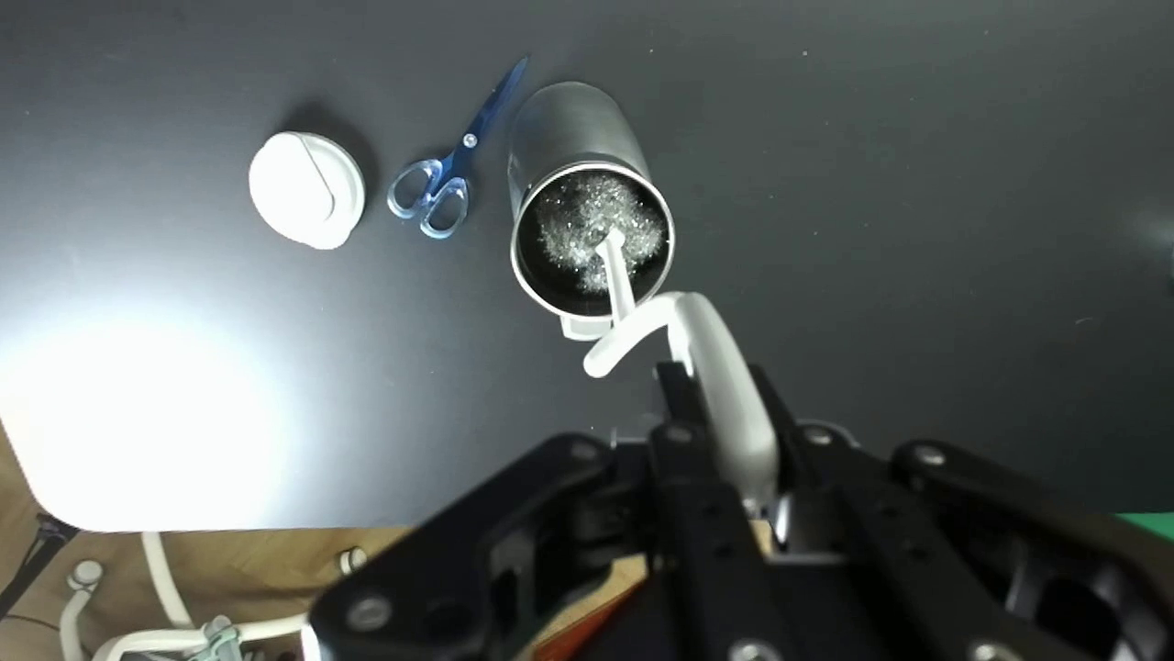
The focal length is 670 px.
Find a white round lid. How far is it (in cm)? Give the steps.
Location: (304, 173)
Opposite edges: (283, 234), (330, 140)
Size in the image = √((330 − 283)² + (234 − 140)²) = 105 px
Real size ≈ 8.7 cm
Distance from the camera = focal length × real size / size in the image = 670 × 8.7 / 105 = 55.5 cm
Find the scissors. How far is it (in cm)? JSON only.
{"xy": [446, 173], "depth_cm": 54.6}
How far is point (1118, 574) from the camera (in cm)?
9.4
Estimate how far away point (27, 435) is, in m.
0.64
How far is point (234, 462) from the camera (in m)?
0.67
